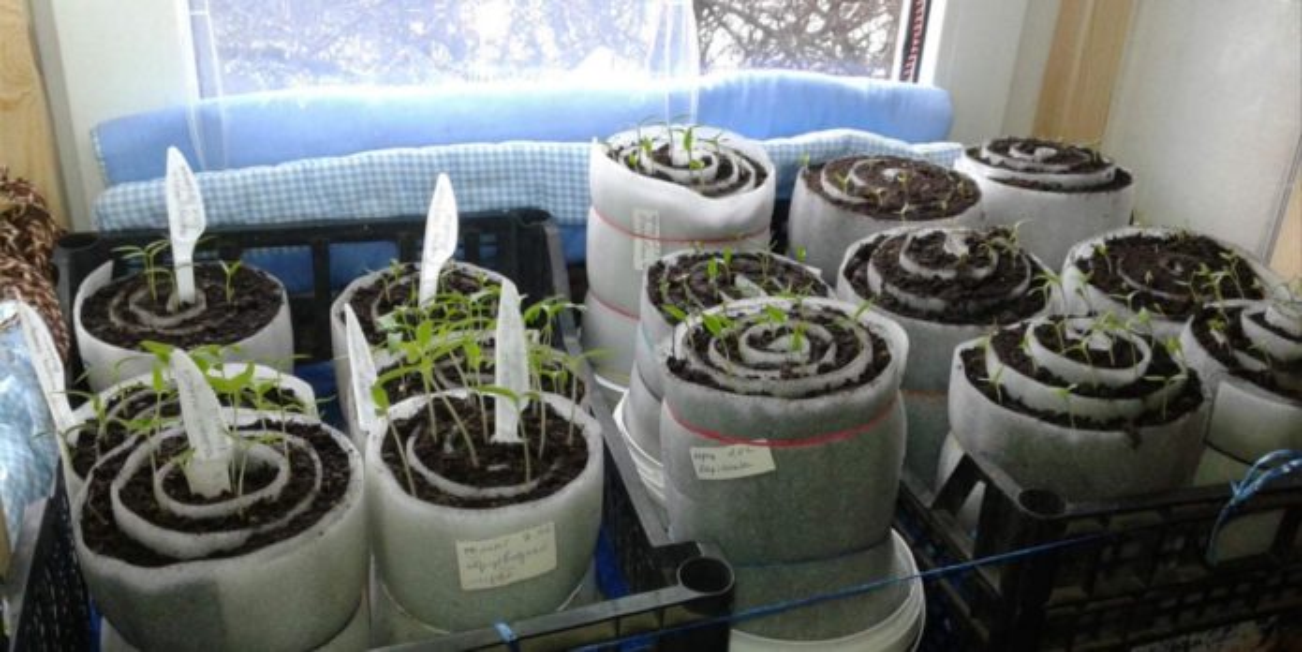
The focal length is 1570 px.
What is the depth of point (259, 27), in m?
1.342
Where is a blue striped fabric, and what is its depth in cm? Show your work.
Location: (463, 167)
Endpoints: (96, 205), (958, 145)
Size in the image = sqrt((958 - 96)**2 + (205 - 145)**2) = 864 px
Physical size ~ 72.2 cm
Depth = focal length * physical size / size in the image = 1570 * 72.2 / 864 = 131.2 cm
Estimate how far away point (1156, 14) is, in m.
1.546
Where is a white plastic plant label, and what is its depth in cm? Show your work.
Location: (510, 366)
Endpoints: (508, 443), (510, 281)
Size in the image = sqrt((510 - 508)**2 + (443 - 281)**2) = 162 px
Physical size ~ 9.0 cm
Depth = focal length * physical size / size in the image = 1570 * 9.0 / 162 = 87.2 cm
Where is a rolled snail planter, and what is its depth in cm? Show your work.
Location: (787, 448)
Endpoints: (765, 298), (817, 636)
Size in the image = sqrt((817 - 765)**2 + (636 - 298)**2) = 342 px
Physical size ~ 19.9 cm
Depth = focal length * physical size / size in the image = 1570 * 19.9 / 342 = 91.4 cm
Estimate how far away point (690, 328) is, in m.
0.970
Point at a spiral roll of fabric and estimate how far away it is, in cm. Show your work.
Location: (1080, 407)
Endpoints: (950, 383), (1201, 431)
Size in the image = sqrt((1201 - 950)**2 + (431 - 383)**2) = 256 px
Physical size ~ 15.4 cm
Depth = focal length * physical size / size in the image = 1570 * 15.4 / 256 = 94.4 cm
